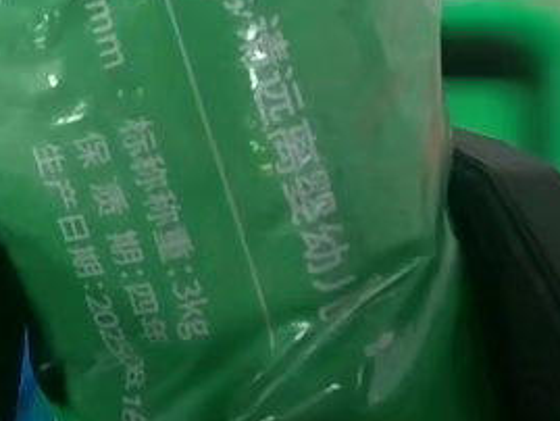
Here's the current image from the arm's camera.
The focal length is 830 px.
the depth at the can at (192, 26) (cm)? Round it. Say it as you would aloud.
Six centimetres

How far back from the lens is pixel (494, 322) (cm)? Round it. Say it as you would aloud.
Seven centimetres

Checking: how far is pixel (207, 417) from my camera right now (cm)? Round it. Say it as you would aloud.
Seven centimetres

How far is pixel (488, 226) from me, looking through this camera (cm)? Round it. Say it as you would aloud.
Seven centimetres

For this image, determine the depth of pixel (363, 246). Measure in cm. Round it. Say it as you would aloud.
Seven centimetres

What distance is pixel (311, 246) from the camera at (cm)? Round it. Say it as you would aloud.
Six centimetres

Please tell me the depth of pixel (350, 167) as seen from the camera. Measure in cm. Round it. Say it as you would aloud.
Six centimetres

